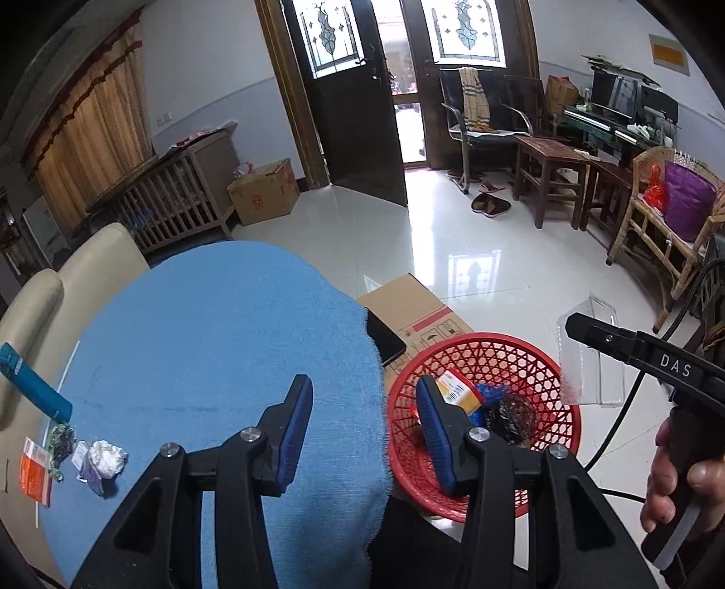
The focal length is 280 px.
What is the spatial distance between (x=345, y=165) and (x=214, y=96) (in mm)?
1389

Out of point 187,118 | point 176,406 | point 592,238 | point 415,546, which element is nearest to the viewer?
point 415,546

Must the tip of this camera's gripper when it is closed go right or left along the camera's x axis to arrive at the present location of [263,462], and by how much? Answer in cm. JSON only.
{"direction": "left", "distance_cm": 2.7}

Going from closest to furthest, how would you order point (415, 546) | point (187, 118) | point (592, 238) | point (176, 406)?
point (415, 546), point (176, 406), point (592, 238), point (187, 118)

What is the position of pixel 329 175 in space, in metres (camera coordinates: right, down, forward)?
(-0.295, -1.239, 2.309)

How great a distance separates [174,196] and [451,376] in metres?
2.242

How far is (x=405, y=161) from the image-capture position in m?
2.346

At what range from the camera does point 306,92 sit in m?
1.731

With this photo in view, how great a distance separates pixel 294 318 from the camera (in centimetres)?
36.6

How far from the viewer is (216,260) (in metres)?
0.537

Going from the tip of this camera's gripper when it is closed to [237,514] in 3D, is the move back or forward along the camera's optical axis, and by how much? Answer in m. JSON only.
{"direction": "back", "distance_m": 0.086}

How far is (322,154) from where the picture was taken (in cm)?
215.9

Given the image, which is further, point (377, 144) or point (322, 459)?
point (377, 144)

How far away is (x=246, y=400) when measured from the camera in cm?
28.9

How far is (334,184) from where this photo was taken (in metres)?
2.352

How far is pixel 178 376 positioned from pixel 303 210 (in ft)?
6.462

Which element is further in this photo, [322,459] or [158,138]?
[158,138]

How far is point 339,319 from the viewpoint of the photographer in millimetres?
351

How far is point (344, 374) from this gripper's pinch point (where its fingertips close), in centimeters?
16.7

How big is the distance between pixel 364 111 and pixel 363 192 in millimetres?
717

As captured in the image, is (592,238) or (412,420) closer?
(412,420)

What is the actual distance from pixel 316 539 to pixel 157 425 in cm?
26.3

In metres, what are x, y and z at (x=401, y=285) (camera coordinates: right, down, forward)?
(0.088, -0.059, 0.622)

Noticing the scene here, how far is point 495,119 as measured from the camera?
1.656 metres

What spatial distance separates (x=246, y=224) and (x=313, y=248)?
902 millimetres

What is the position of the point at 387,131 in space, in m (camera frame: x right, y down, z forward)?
(0.158, -1.110, 1.452)

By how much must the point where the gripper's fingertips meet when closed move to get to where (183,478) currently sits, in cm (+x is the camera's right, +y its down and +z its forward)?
(-4.8, 1.0, -7.7)
